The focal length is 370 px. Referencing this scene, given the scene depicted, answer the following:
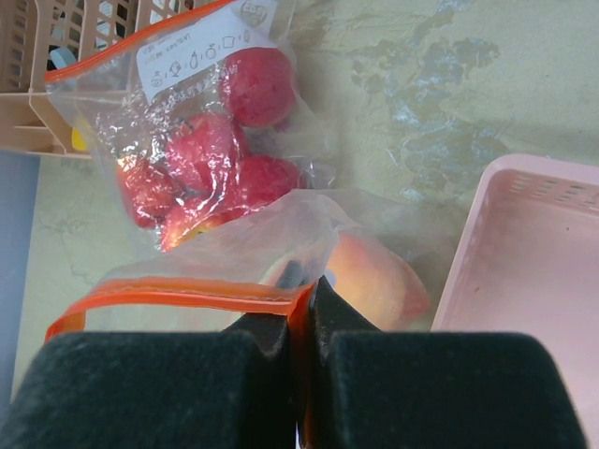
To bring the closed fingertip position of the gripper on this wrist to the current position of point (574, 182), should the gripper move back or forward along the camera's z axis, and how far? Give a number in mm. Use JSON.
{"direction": "forward", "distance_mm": 63}

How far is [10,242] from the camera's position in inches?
22.14

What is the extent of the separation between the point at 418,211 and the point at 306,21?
227mm

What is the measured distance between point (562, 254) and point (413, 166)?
0.135 m

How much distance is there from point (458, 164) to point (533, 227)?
77 millimetres

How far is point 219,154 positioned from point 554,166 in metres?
0.254

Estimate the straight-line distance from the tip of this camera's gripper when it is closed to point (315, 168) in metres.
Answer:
0.226

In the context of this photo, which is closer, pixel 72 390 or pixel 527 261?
pixel 72 390

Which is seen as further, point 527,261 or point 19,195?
point 19,195

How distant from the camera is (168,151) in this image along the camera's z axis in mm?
339

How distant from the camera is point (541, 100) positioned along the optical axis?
0.288m

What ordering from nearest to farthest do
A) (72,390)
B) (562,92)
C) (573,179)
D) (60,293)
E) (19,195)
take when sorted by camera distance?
(72,390), (573,179), (562,92), (60,293), (19,195)

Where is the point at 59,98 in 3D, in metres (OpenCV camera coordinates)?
(-0.253, -0.134, 0.373)

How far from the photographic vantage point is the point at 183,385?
31 millimetres

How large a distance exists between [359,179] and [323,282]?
0.243 metres

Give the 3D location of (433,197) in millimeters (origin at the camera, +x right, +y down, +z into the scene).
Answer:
(111, -28, 319)

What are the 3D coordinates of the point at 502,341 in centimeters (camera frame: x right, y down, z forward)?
(1.8, 1.0, 3.4)

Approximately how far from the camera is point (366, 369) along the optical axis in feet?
0.105

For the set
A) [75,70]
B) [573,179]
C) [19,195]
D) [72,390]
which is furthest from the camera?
[19,195]

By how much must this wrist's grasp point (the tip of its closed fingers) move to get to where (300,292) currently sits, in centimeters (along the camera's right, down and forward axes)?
(0.0, 0.2, -4.4)

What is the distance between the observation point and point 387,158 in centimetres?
33.7

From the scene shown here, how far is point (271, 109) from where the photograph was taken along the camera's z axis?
1.105 feet

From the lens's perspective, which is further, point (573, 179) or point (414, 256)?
point (414, 256)

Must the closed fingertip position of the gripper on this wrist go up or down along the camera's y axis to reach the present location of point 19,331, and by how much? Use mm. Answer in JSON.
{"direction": "down", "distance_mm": 142}

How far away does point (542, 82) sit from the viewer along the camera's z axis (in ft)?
0.946

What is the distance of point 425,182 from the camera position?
322 millimetres

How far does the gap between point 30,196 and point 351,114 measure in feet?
1.748
